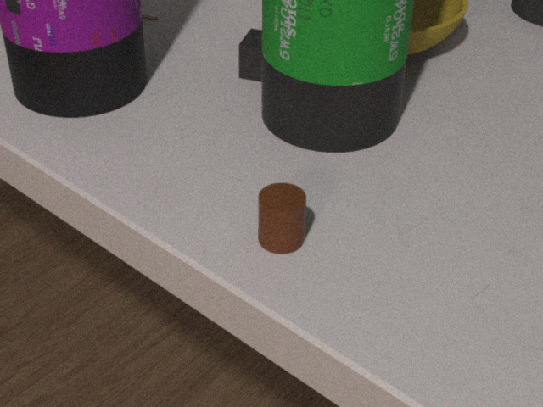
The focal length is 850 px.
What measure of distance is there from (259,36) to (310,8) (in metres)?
0.104

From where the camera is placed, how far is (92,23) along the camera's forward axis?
1.428 ft

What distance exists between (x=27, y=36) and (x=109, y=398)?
91.4 centimetres

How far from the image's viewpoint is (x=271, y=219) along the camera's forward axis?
36.9 centimetres

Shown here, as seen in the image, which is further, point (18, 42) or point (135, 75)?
point (135, 75)

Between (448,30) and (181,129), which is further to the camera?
(448,30)

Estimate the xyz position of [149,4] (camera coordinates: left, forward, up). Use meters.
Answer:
(0.082, 0.578, 0.135)

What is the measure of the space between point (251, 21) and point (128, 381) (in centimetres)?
85.1

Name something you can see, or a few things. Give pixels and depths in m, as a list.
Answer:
- cylinder (282, 218): 0.367 m

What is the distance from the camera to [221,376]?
1300mm

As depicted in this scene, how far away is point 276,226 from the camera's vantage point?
0.370 metres

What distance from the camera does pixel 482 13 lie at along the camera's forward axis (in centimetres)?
57.5

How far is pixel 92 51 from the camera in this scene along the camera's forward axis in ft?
1.458

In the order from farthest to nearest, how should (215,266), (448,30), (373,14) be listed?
(448,30), (373,14), (215,266)

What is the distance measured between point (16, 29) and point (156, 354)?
952 mm

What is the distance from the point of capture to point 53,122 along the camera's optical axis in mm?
461

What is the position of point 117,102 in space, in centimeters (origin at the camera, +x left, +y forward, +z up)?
(8.5, 47.0, 5.6)

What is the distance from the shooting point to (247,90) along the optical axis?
0.491 m
